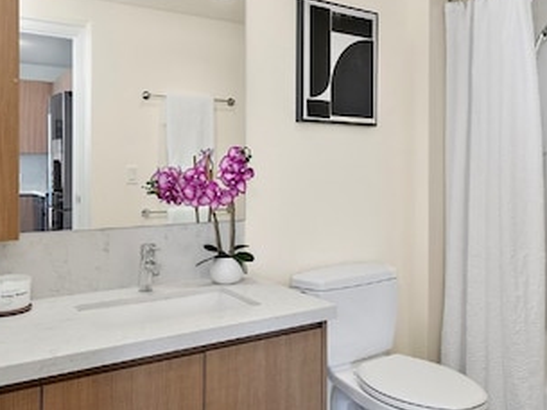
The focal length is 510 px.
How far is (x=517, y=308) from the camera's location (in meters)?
2.16

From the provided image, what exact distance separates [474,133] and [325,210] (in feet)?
2.58

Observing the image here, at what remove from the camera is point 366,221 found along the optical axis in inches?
96.1

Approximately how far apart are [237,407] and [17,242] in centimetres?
90

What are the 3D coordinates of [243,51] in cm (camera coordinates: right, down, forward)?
(-12, -64, 206)

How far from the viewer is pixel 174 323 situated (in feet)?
4.75

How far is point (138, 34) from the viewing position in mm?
1869

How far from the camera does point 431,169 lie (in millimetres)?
2477

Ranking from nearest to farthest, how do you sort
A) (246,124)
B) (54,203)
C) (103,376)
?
(103,376)
(54,203)
(246,124)

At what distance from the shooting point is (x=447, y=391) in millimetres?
1804

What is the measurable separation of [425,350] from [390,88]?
1.32 metres

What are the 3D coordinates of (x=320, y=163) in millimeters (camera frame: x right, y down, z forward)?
(216, -191, 2295)

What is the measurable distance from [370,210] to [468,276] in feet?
1.80

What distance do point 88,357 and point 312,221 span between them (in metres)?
1.25

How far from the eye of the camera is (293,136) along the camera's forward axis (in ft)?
7.27

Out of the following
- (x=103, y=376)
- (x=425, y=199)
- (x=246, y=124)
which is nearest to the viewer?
(x=103, y=376)

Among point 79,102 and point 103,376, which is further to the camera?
point 79,102

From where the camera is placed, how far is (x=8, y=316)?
153cm

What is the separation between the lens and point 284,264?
220 centimetres

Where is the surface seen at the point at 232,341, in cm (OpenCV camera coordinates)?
(-11, 38, 145)

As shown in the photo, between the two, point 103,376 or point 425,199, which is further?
point 425,199

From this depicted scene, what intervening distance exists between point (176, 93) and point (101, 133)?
0.32 m
